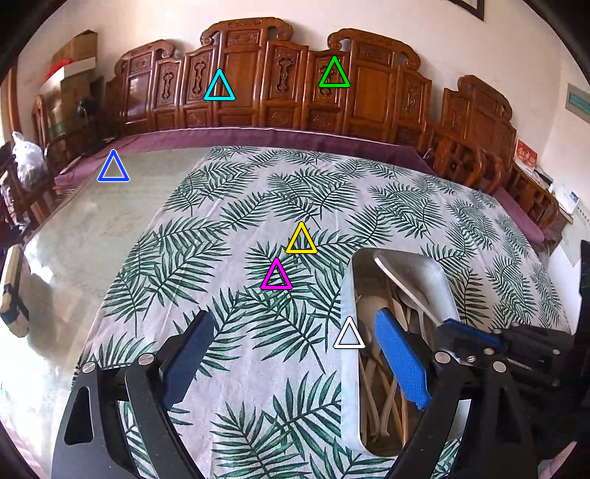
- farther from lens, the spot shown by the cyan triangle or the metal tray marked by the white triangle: the spot shown by the cyan triangle
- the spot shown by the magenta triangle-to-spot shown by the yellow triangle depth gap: 49 millimeters
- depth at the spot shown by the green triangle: 881 millimeters
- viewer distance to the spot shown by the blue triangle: 488 millimeters
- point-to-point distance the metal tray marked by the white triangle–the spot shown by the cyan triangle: 1307 millimeters
